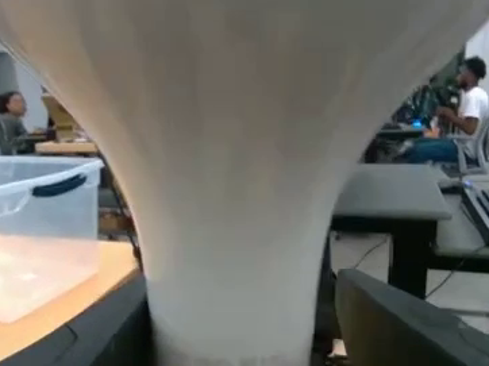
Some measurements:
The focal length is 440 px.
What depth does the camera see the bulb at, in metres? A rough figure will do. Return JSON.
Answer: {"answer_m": 0.06}
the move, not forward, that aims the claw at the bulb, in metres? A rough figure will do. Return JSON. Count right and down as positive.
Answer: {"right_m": -0.01, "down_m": -0.05}
